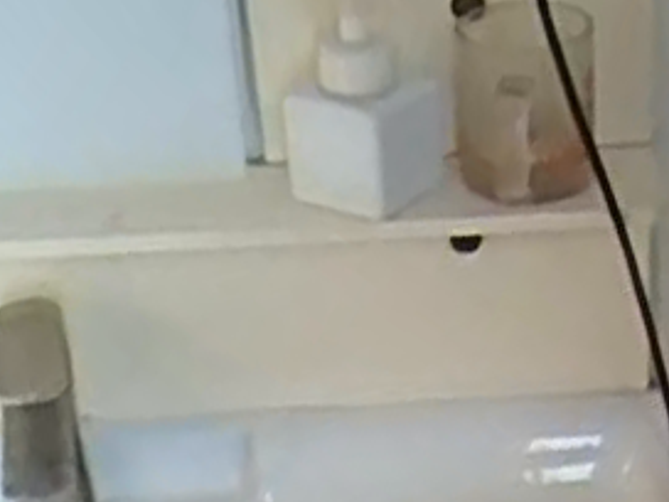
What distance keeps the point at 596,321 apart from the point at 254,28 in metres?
0.278

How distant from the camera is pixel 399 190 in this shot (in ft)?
2.890

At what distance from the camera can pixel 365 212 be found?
0.872 meters

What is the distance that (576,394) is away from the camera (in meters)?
1.029

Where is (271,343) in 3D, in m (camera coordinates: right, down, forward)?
(-0.040, 0.060, 1.021)

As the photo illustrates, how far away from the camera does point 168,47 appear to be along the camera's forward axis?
948 mm

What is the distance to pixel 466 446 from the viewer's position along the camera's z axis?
3.219 ft

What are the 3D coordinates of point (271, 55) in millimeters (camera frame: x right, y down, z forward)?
(-36, -115, 929)

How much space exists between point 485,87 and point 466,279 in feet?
0.496

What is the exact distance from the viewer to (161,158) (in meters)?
0.995

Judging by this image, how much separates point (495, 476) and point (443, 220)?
185 millimetres

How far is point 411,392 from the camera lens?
41.44 inches

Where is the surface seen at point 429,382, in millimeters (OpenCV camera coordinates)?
(64, 89, 1047)

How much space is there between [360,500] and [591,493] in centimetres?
14.7

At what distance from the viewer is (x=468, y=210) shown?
883 mm

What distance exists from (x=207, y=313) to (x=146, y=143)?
11.5 centimetres

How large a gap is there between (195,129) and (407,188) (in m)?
0.162

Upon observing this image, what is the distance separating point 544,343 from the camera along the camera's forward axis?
39.50 inches
